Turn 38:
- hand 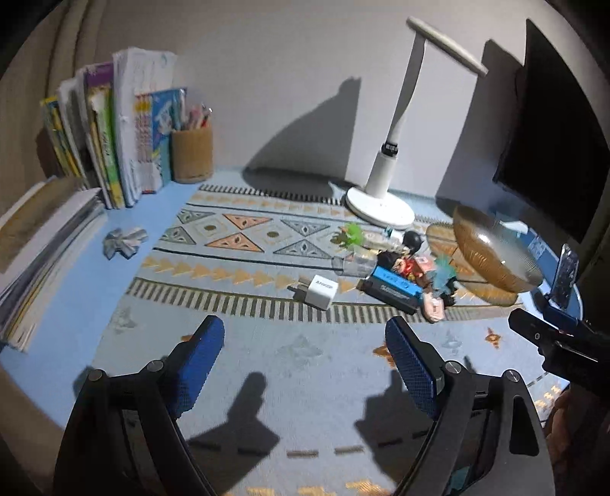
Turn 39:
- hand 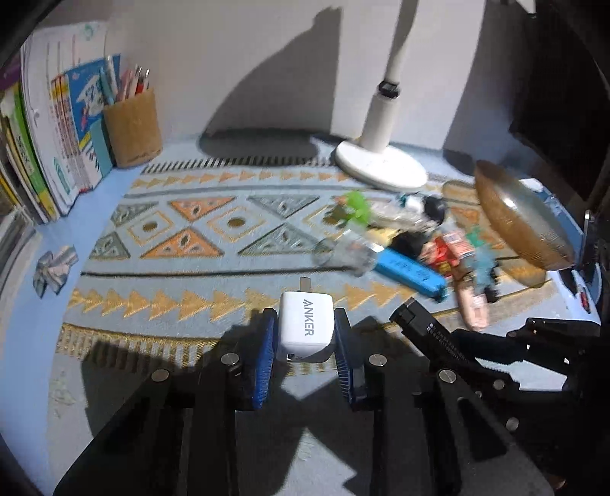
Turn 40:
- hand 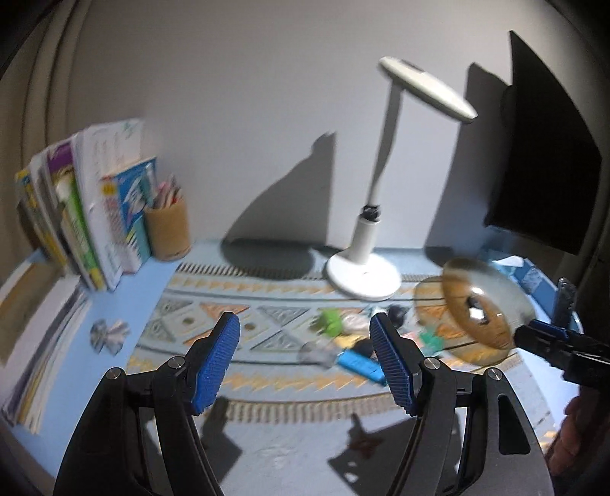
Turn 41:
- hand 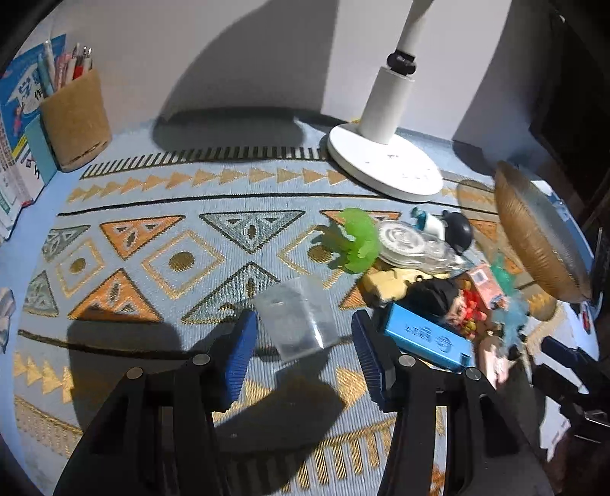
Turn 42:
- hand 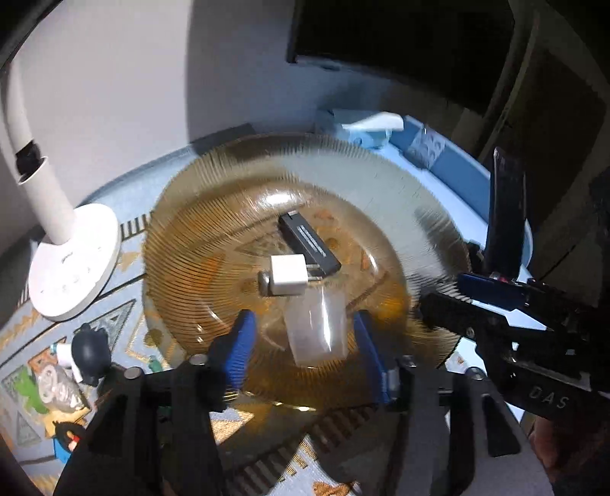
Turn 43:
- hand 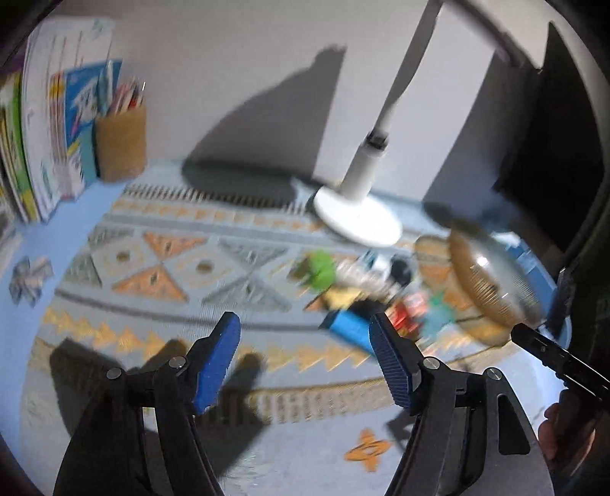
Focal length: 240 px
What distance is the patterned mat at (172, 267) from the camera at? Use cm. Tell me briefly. It's roughly 21.7 centimetres from the lens.
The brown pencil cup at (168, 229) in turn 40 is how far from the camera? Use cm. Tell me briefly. Close to 41.2 centimetres.
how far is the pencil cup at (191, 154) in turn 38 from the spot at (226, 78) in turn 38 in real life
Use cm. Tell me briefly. Roughly 18.4 centimetres.
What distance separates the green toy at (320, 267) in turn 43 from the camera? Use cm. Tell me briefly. Its depth is about 24.6 centimetres.
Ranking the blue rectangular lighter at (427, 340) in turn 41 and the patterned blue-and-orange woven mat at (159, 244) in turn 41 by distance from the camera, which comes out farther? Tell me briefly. Probably the patterned blue-and-orange woven mat.
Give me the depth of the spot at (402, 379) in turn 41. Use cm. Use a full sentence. The camera is 6.9 centimetres from the spot at (402, 379) in turn 41.
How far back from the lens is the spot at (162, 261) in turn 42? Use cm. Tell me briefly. That's 14.2 centimetres.
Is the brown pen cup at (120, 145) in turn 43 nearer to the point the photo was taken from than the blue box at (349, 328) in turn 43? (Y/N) N
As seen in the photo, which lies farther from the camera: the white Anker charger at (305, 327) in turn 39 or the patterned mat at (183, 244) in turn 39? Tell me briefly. The farther one is the patterned mat.
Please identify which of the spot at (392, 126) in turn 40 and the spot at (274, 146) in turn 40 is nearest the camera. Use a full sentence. It looks like the spot at (392, 126) in turn 40 is nearer.
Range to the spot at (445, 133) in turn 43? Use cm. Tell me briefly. Its depth is about 36.8 centimetres.
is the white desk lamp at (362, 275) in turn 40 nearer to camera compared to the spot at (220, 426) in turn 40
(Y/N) N
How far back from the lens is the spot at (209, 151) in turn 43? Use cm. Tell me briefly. It's roughly 36.4 centimetres from the lens.
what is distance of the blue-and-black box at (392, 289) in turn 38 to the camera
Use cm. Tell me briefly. About 28.8 centimetres.
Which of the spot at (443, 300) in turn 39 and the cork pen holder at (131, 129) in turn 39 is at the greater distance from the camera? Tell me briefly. The cork pen holder at (131, 129) in turn 39.
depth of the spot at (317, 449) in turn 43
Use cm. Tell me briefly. It's about 13.5 centimetres away.
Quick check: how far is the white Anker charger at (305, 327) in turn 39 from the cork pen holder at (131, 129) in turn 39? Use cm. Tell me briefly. 38.1 centimetres
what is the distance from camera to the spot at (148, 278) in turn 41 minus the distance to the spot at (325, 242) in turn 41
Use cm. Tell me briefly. About -4.4 centimetres.
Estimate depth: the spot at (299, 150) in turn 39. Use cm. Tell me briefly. It's about 35.6 centimetres away.
